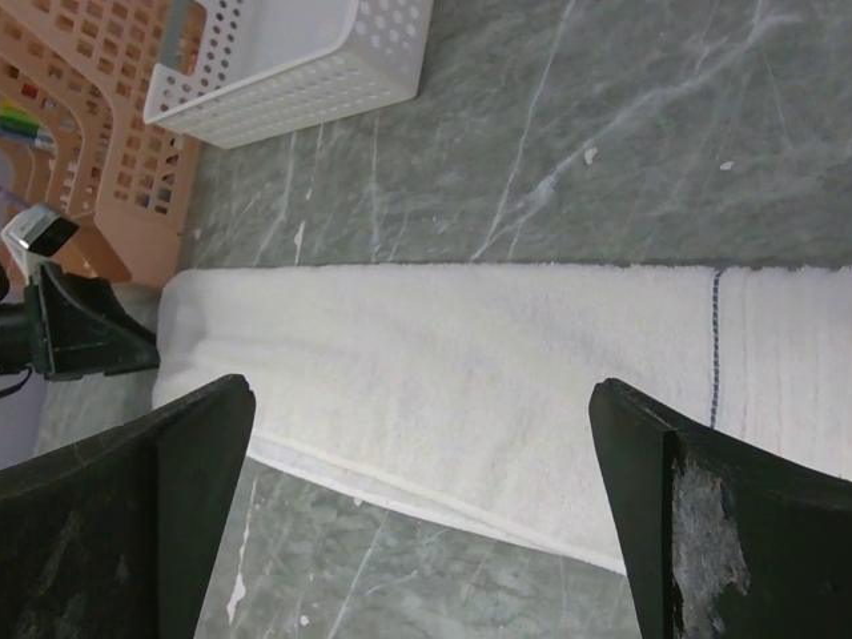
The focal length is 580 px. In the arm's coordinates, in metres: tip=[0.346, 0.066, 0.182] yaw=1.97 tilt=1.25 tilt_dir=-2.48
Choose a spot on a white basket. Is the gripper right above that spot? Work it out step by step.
White basket: pixel (305, 63)
Going straight down, the gripper lands at: (648, 438)
Gap right in the picture ≈ -0.183 m
Gap up in the picture ≈ 0.258 m
Picture right, in the arm's axes = (cos(yaw), sin(yaw)) = (cos(1.97), sin(1.97)) = (-0.389, 0.921)
Picture up, in the arm's axes = (-sin(yaw), cos(yaw)) = (-0.921, -0.389)
Move = gap right * picture right + gap up * picture up = -0.183 * (-0.389, 0.921) + 0.258 * (-0.921, -0.389) = (-0.166, -0.269) m
New position = tip + move = (0.346, 0.066) + (-0.166, -0.269) = (0.180, -0.203) m
Distance to move = sqrt((-0.166)^2 + (-0.269)^2) = 0.316 m
Lined up (within 0.02 m)? 0.316 >= 0.02, so no
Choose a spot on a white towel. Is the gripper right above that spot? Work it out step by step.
White towel: pixel (422, 369)
Going straight down, the gripper lands at: (648, 438)
Gap right in the picture ≈ -0.142 m
Gap up in the picture ≈ 0.050 m
Picture right, in the arm's axes = (cos(yaw), sin(yaw)) = (cos(1.97), sin(1.97)) = (-0.389, 0.921)
Picture up, in the arm's axes = (-sin(yaw), cos(yaw)) = (-0.921, -0.389)
Move = gap right * picture right + gap up * picture up = -0.142 * (-0.389, 0.921) + 0.050 * (-0.921, -0.389) = (0.009, -0.150) m
New position = tip + move = (0.346, 0.066) + (0.009, -0.150) = (0.355, -0.084) m
Distance to move = sqrt(0.009^2 + (-0.150)^2) = 0.150 m
Lined up (within 0.02 m)? 0.150 >= 0.02, so no
